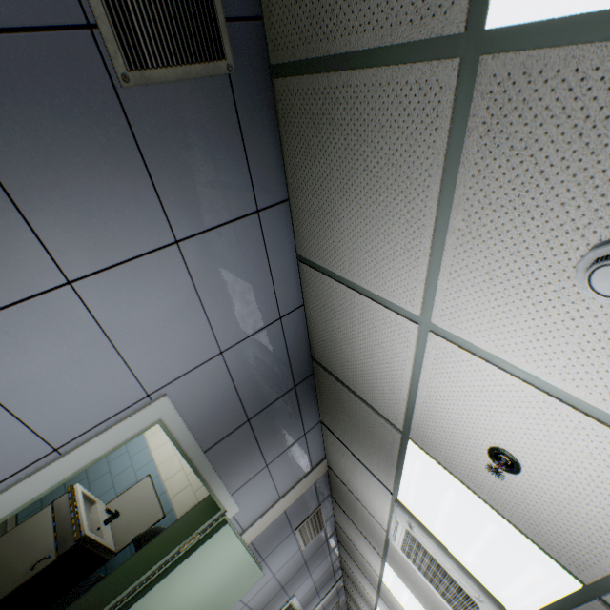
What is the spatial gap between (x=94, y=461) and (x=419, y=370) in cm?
193

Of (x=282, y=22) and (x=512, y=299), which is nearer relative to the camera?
(x=512, y=299)

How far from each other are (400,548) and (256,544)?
68.6 inches

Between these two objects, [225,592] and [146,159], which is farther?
[225,592]

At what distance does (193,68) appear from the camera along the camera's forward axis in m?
1.27

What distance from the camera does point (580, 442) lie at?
3.58 feet

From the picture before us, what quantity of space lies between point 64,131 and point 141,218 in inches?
15.5

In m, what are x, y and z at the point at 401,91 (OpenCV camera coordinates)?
(0.32, -0.71, 1.02)

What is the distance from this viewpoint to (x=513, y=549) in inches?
66.3

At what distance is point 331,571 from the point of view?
6637 millimetres

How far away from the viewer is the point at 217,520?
282cm

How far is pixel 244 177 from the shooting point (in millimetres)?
1625

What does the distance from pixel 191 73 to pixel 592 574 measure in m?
2.75

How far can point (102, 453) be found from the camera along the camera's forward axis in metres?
1.76

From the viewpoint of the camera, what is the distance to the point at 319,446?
3.61 meters

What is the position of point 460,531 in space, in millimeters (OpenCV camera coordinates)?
(1041, 1512, 2037)

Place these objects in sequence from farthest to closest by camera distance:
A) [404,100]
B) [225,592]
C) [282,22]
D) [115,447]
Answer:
[225,592] → [115,447] → [282,22] → [404,100]

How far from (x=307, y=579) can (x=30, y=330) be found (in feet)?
22.3

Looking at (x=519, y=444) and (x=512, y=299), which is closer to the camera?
(x=512, y=299)

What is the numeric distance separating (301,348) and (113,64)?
6.67 feet

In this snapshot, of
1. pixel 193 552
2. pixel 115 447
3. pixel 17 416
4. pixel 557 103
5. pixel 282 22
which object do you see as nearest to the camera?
pixel 557 103

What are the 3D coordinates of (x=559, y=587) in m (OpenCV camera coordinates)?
(1.28, 1.42, 1.53)

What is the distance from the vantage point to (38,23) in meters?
0.98
